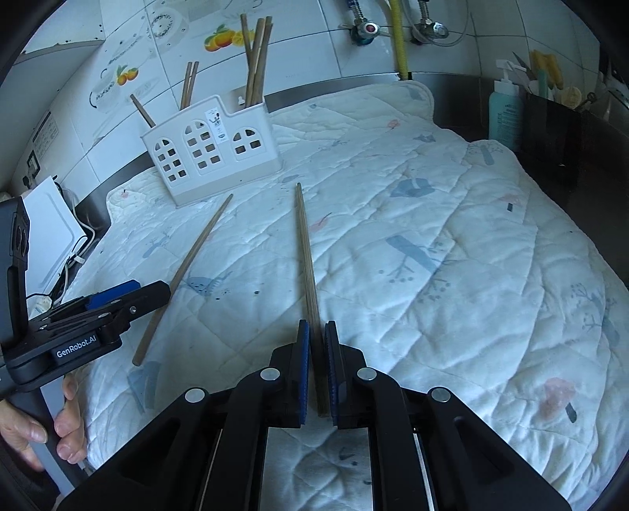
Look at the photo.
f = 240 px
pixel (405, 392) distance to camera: 71 millimetres.
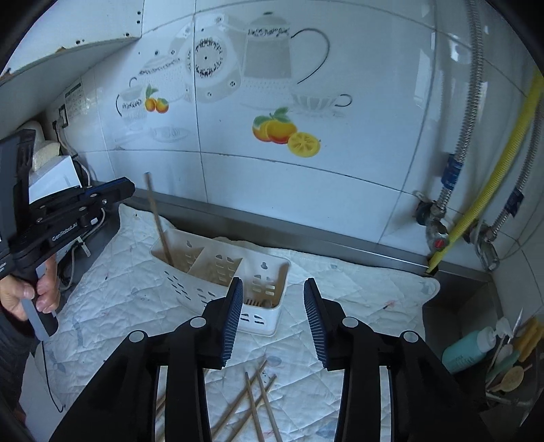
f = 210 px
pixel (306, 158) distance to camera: 285 millimetres.
